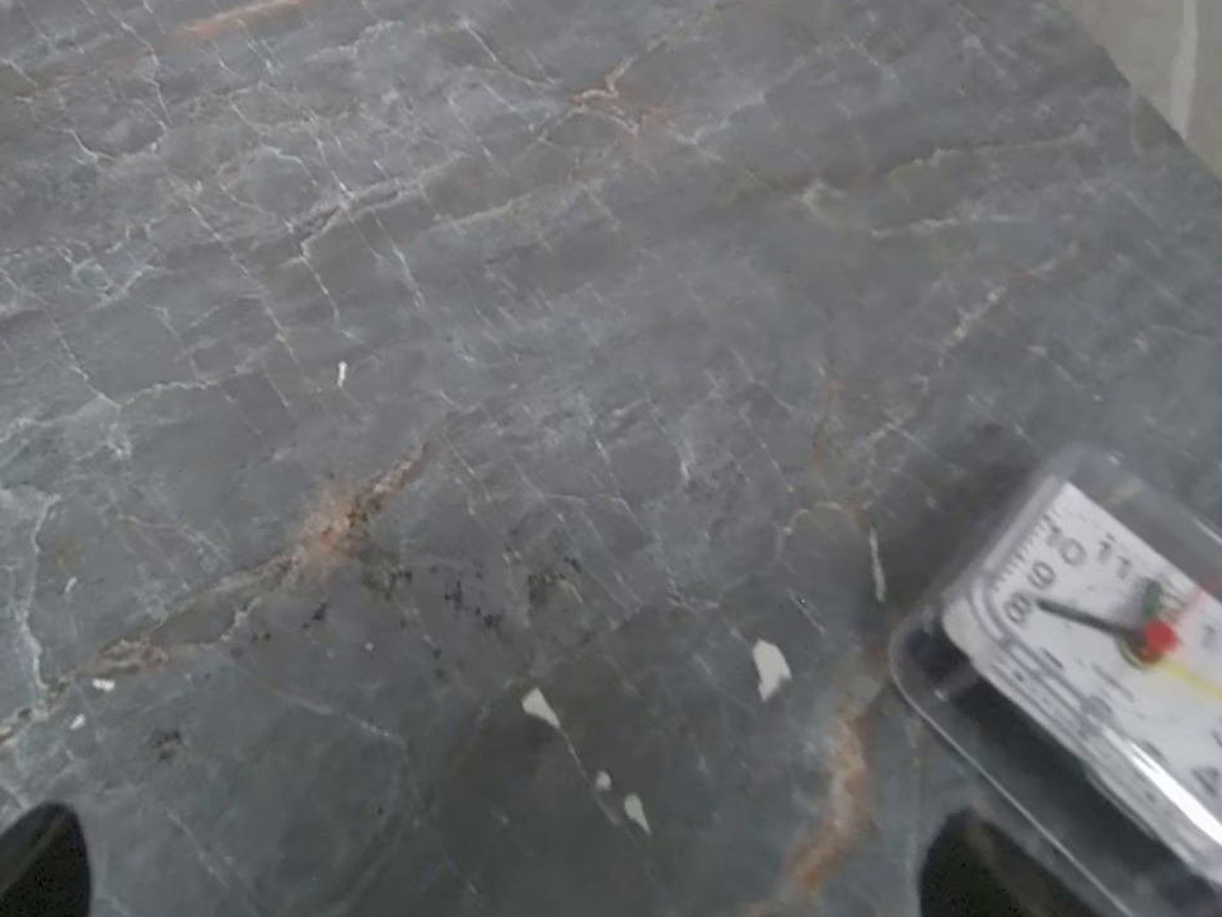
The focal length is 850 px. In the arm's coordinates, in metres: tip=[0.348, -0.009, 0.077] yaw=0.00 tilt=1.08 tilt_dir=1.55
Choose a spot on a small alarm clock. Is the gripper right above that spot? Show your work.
Small alarm clock: pixel (1125, 668)
Spot straight below the gripper: (497, 904)
Gap right in the picture ~ 0.112 m
Gap up in the picture ~ 0.031 m
Picture right, in the arm's axes = (cos(yaw), sin(yaw)) = (cos(0.00), sin(0.00)) = (1.000, 0.000)
Picture up, in the arm's axes = (-sin(yaw), cos(yaw)) = (0.000, 1.000)
Move = gap right * picture right + gap up * picture up = 0.112 * (1.000, 0.000) + 0.031 * (0.000, 1.000) = (0.112, 0.031) m
Goal = tip + move = (0.348, -0.009) + (0.112, 0.031) = (0.460, 0.022) m
Length of the move = sqrt(0.112**2 + 0.031**2) = 0.116 m
Lined up (within 0.02 m)? 0.116 >= 0.02, so no
